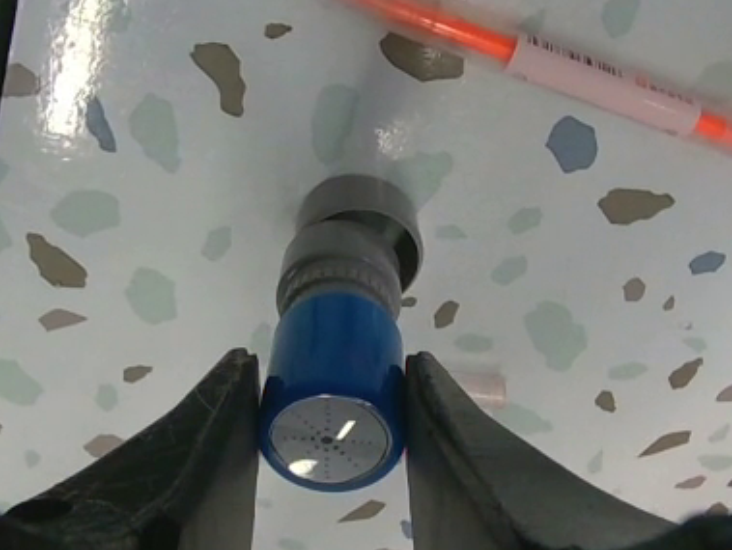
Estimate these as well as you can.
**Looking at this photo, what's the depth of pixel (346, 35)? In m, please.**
0.174 m

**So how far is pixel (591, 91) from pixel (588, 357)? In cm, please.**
9.0 cm

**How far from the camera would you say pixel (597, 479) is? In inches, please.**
10.5 in

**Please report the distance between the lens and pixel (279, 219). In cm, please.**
20.2 cm

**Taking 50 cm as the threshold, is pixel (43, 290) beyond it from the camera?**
no

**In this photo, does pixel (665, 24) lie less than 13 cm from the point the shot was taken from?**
no

